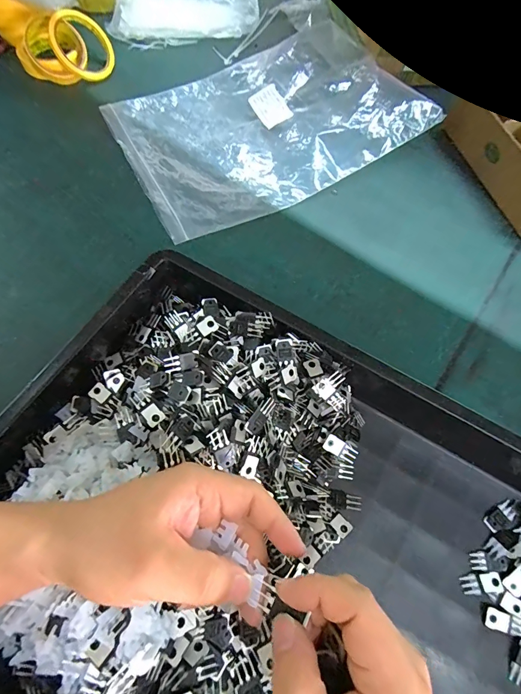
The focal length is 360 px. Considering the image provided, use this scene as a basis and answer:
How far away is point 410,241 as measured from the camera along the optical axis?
0.502 meters

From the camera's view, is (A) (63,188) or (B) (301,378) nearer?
(B) (301,378)

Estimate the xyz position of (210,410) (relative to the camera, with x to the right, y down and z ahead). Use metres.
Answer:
(-0.043, 0.054, 0.308)

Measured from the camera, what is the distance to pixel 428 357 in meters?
0.422

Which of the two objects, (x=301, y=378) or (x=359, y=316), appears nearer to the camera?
(x=301, y=378)

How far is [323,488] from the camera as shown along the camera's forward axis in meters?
0.344

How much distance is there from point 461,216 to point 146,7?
2.325ft

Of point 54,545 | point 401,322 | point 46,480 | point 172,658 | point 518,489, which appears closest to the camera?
point 54,545

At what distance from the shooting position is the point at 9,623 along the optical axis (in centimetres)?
25.0

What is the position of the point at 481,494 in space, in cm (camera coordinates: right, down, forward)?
(22.2, 14.8, 35.6)

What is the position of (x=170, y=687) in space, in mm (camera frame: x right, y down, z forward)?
(-63, 238, 248)

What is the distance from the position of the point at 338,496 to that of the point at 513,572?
0.557 ft

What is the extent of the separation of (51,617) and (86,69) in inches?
30.15

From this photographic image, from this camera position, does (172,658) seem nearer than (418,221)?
Yes

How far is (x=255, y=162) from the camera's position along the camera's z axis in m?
0.543

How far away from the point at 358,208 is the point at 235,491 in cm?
44.4

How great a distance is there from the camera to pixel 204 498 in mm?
204

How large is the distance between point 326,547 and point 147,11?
94.6cm

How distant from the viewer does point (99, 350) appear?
1.184 ft

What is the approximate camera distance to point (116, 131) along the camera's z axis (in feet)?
1.796

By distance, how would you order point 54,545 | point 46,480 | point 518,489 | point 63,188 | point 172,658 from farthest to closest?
point 63,188, point 518,489, point 46,480, point 172,658, point 54,545

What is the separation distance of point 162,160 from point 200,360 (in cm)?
35.3

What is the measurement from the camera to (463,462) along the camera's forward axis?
0.370m
